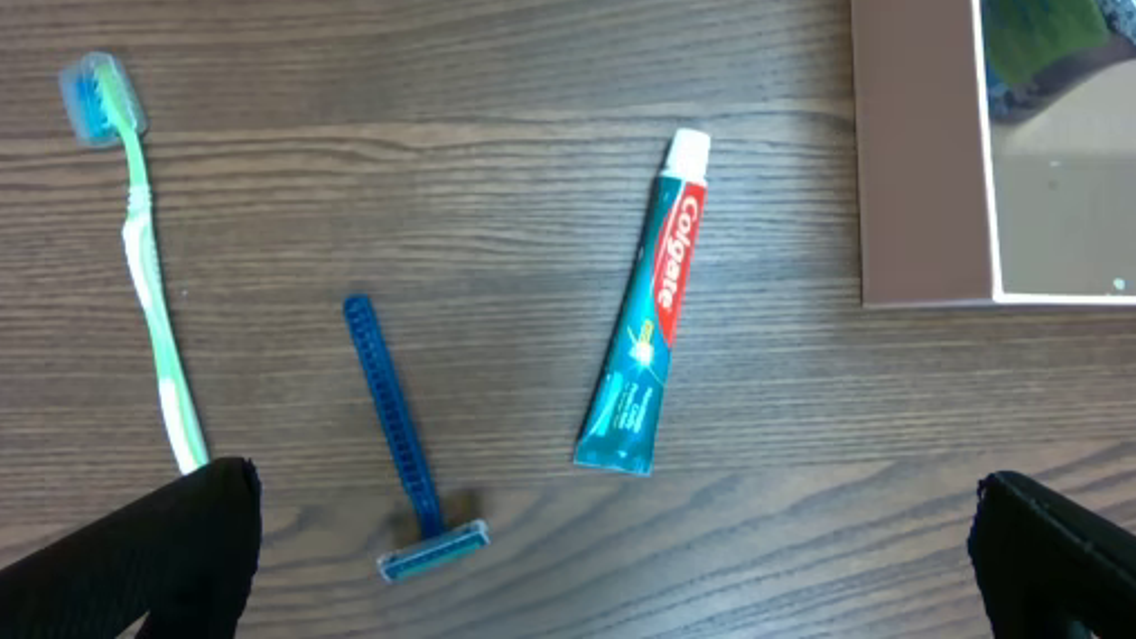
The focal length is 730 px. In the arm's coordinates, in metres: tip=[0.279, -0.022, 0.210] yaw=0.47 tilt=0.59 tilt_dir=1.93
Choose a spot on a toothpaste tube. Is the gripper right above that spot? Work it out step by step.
Toothpaste tube: pixel (615, 440)
Spot straight below the gripper: (582, 384)
Offset right in the image ≈ 0.013 m
Offset up in the image ≈ -0.022 m
Image right, in the arm's axes = (cos(yaw), sin(yaw)) = (cos(0.47), sin(0.47)) = (0.892, 0.453)
Image up, in the arm's axes = (-sin(yaw), cos(yaw)) = (-0.453, 0.892)
Move = offset right × image right + offset up × image up = 0.013 × (0.892, 0.453) + (-0.022) × (-0.453, 0.892) = (0.022, -0.014) m
Goal = tip + move = (0.279, -0.022) + (0.022, -0.014) = (0.301, -0.036) m
Length of the move = √(0.022² + (-0.014)²) = 0.026 m
Lined up (within 0.02 m)? 0.026 ≥ 0.02, so no
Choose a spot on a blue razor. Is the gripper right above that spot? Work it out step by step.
Blue razor: pixel (447, 545)
Spot straight below the gripper: (582, 384)
Offset right in the image ≈ -0.053 m
Offset up in the image ≈ -0.063 m
Image right, in the arm's axes = (cos(yaw), sin(yaw)) = (cos(0.47), sin(0.47)) = (0.892, 0.453)
Image up, in the arm's axes = (-sin(yaw), cos(yaw)) = (-0.453, 0.892)
Move = offset right × image right + offset up × image up = -0.053 × (0.892, 0.453) + (-0.063) × (-0.453, 0.892) = (-0.019, -0.080) m
Goal = tip + move = (0.279, -0.022) + (-0.019, -0.080) = (0.260, -0.102) m
Length of the move = √((-0.019)² + (-0.080)²) = 0.082 m
Lined up (within 0.02 m)? 0.082 ≥ 0.02, so no
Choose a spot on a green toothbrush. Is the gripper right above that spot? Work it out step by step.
Green toothbrush: pixel (108, 119)
Spot straight below the gripper: (582, 384)
Offset right in the image ≈ -0.200 m
Offset up in the image ≈ 0.108 m
Image right, in the arm's axes = (cos(yaw), sin(yaw)) = (cos(0.47), sin(0.47)) = (0.892, 0.453)
Image up, in the arm's axes = (-sin(yaw), cos(yaw)) = (-0.453, 0.892)
Move = offset right × image right + offset up × image up = -0.200 × (0.892, 0.453) + 0.108 × (-0.453, 0.892) = (-0.227, 0.006) m
Goal = tip + move = (0.279, -0.022) + (-0.227, 0.006) = (0.052, -0.016) m
Length of the move = √((-0.227)² + 0.006²) = 0.227 m
Lined up (within 0.02 m)? 0.227 ≥ 0.02, so no
